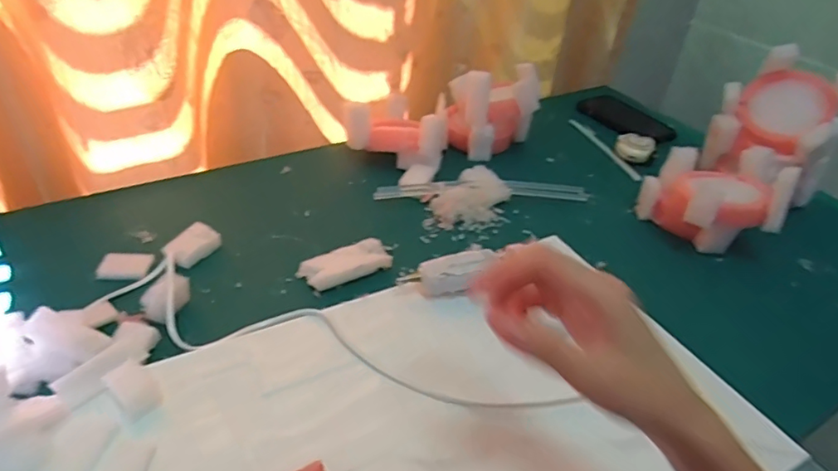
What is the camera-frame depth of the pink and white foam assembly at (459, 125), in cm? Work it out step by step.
Opposite edges: (347, 145), (539, 94)
True size across the view: about 26.5 cm
Size in the image = sqrt((539 - 347)^2 + (145 - 94)^2) = 199 px
Focal length: about 550 px
Depth = focal length * true size / size in the image = 550 * 26.5 / 199 = 73.2 cm
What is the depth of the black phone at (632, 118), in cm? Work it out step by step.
Opposite edges: (586, 98), (666, 141)
True size across the view: about 14.4 cm
Size in the image = sqrt((666 - 586)^2 + (141 - 98)^2) = 91 px
Depth = focal length * true size / size in the image = 550 * 14.4 / 91 = 87.0 cm
